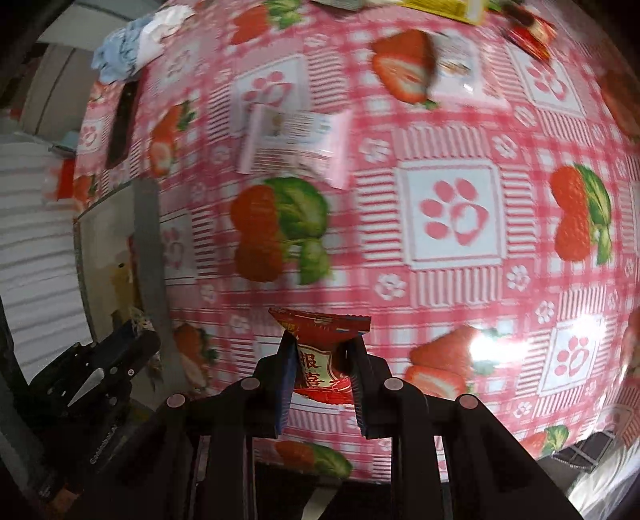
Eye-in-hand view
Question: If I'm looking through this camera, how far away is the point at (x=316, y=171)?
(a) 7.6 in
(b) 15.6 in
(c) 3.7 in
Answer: a

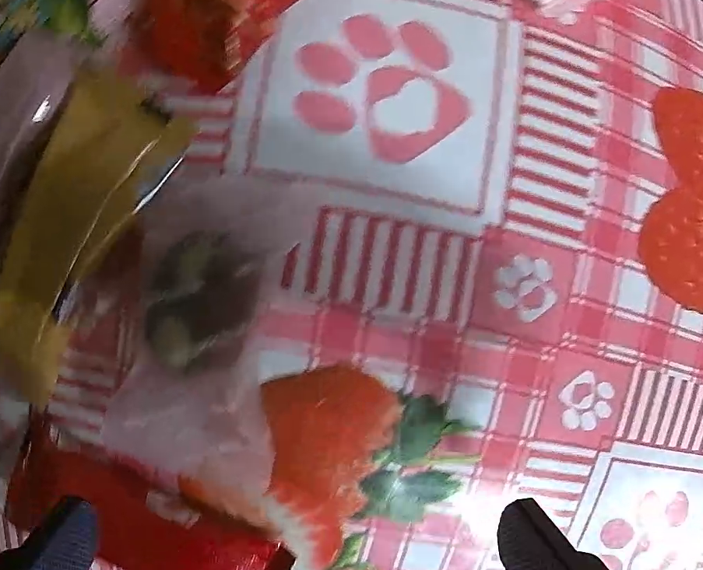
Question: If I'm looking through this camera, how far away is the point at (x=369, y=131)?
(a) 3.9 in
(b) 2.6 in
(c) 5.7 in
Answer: c

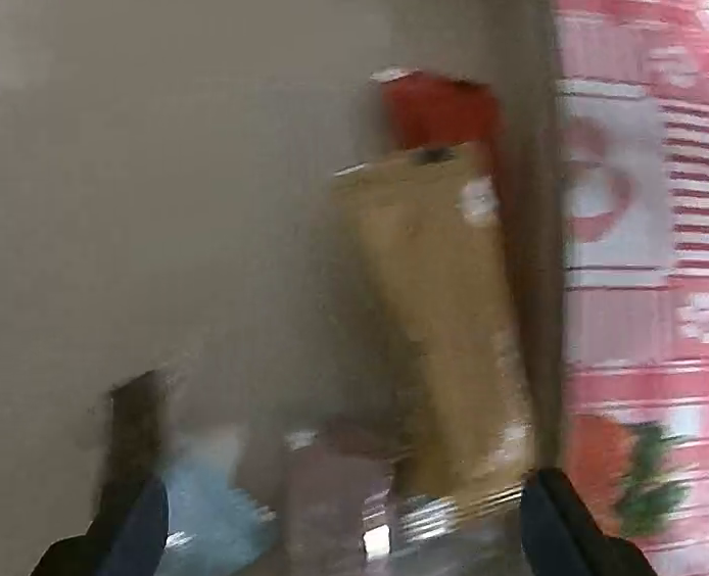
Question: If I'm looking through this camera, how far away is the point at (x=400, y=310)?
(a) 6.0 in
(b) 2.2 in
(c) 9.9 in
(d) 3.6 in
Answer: a

